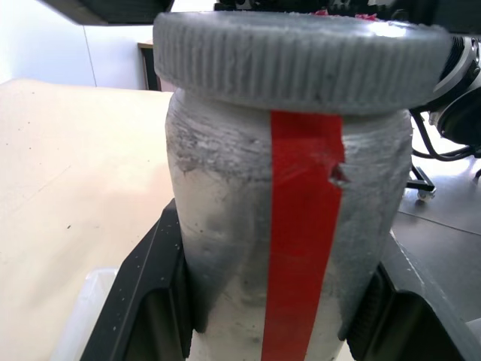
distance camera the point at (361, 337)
6.5 centimetres.
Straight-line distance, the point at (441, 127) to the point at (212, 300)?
28.2 centimetres.
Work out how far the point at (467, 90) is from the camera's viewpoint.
23.7 centimetres.
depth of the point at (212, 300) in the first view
6.3 centimetres.
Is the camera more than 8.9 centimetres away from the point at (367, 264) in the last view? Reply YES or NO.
NO.
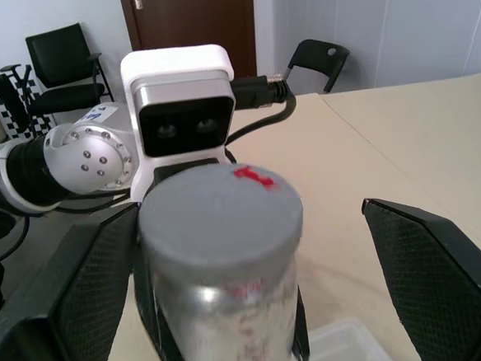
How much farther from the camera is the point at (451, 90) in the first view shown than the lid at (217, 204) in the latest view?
14.8 centimetres.
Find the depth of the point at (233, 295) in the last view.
8.2 centimetres.
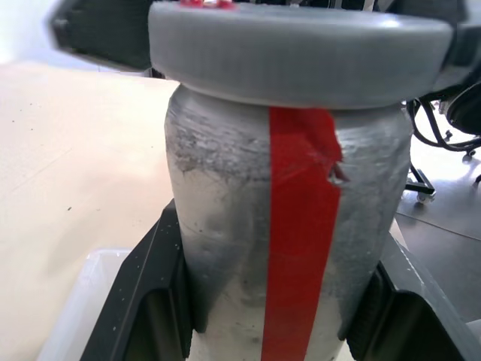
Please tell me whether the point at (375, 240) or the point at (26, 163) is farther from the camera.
The point at (26, 163).
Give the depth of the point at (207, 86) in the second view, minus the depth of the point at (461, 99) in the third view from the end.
-10.6 centimetres.
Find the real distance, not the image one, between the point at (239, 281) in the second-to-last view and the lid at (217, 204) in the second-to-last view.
2.1 centimetres.
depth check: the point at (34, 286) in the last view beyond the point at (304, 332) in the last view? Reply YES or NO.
YES.
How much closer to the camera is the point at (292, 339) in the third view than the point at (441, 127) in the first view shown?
19.9 centimetres.
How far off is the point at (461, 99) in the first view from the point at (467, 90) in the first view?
0.8 centimetres.
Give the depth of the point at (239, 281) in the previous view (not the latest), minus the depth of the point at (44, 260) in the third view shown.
-15.6 centimetres.
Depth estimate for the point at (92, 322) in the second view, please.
6.6 centimetres.
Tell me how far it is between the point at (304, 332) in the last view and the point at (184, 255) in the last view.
3.0 centimetres.
